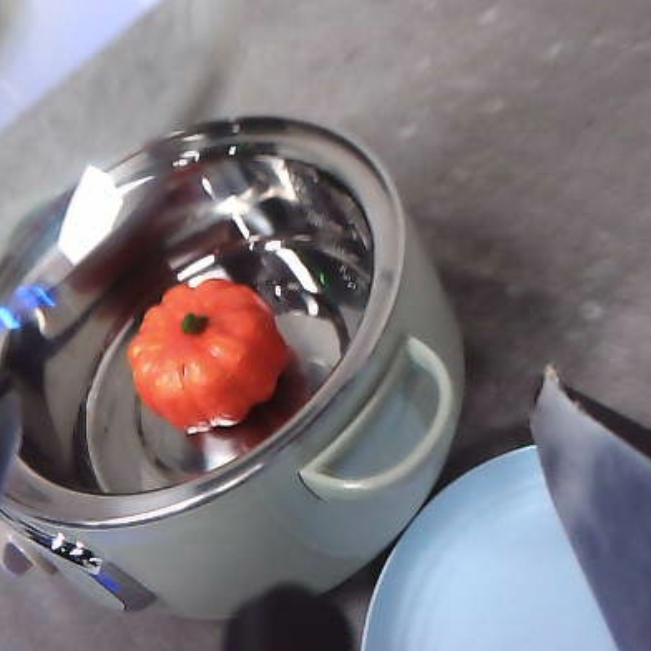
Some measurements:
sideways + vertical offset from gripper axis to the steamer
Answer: right by 0.050 metres / down by 0.096 metres
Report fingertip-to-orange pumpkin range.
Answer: 0.240 metres
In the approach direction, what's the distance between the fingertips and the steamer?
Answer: 0.148 metres
